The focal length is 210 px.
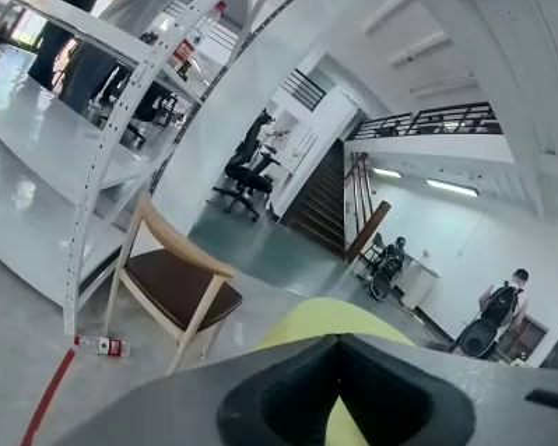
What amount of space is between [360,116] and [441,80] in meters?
3.15

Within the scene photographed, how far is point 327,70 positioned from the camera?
6.41 metres

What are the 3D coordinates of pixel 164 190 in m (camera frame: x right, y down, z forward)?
(-0.550, -0.151, 0.990)

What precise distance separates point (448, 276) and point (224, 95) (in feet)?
12.63

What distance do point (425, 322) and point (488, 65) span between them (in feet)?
11.48

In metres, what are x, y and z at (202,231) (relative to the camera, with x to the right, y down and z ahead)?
(-0.604, 0.063, 1.670)

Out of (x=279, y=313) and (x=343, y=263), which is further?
(x=343, y=263)

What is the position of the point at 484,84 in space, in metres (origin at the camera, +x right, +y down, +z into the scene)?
(1.697, -1.281, 1.076)

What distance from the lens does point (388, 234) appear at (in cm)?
444.8

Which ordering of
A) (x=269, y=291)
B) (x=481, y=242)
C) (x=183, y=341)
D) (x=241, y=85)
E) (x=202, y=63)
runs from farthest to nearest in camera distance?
(x=202, y=63) > (x=481, y=242) > (x=269, y=291) > (x=241, y=85) > (x=183, y=341)

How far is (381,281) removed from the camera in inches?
108.42

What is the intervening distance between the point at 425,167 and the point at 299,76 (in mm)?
4852

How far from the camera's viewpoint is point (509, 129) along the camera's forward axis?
1186 millimetres

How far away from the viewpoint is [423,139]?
3.15 m

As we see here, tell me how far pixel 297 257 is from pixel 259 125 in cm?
153.9

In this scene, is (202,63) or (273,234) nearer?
(273,234)

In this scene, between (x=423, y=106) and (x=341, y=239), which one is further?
(x=423, y=106)

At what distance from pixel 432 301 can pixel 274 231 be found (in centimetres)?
285.3

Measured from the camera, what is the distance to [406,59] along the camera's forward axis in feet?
16.27

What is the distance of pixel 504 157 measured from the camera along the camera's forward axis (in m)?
1.56

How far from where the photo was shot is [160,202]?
1004 mm

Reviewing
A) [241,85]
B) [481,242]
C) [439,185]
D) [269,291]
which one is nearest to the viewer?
[241,85]

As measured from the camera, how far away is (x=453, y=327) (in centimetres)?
223.4
